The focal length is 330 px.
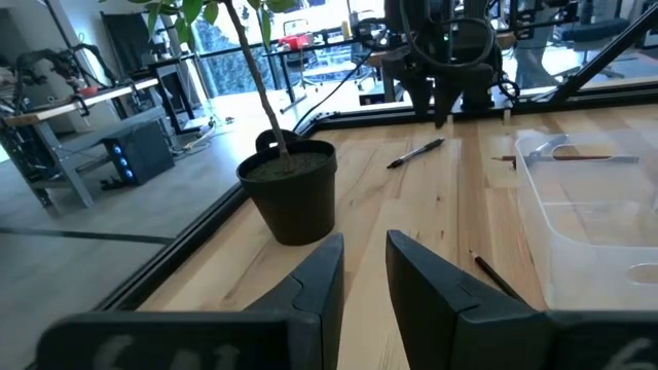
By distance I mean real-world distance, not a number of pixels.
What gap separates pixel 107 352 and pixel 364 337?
0.266m

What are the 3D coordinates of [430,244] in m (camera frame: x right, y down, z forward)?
(0.108, 0.062, 0.365)

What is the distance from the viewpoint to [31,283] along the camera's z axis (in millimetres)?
1979

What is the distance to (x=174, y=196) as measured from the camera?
276.5 centimetres

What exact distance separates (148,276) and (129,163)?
3.158m

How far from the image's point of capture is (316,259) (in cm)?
8.4

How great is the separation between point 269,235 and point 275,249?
33 mm

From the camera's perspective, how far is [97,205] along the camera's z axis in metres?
2.916

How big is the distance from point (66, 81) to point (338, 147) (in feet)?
10.354

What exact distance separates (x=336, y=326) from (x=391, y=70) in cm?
47.1

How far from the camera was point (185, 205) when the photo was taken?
257.5 centimetres

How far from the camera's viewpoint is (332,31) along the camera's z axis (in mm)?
3619

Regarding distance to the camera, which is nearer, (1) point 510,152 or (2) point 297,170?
(2) point 297,170

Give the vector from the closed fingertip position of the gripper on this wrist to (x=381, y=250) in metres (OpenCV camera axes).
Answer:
(0.045, 0.050, 0.262)

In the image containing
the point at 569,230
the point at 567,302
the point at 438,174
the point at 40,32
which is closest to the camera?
the point at 567,302

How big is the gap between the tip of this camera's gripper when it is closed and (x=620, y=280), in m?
0.246

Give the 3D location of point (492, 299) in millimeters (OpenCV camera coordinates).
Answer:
(30, 21, 62)

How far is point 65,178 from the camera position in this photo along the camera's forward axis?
111.30 inches

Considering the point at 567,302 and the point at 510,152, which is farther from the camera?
the point at 510,152

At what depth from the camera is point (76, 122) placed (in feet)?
11.113

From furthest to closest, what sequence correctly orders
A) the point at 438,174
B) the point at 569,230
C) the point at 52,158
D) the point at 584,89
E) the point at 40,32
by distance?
the point at 40,32
the point at 52,158
the point at 584,89
the point at 438,174
the point at 569,230

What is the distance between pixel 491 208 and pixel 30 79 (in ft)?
12.341

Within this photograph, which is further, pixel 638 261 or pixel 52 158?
pixel 52 158

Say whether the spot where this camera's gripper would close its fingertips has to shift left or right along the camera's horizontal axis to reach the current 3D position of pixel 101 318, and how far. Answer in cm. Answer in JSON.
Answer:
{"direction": "left", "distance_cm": 3.5}

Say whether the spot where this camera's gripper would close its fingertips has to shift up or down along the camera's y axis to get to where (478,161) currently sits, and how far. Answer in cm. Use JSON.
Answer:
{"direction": "up", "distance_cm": 6.0}

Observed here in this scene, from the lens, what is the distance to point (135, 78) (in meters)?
3.592

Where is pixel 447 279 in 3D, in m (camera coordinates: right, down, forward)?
(0.025, 0.020, 0.072)
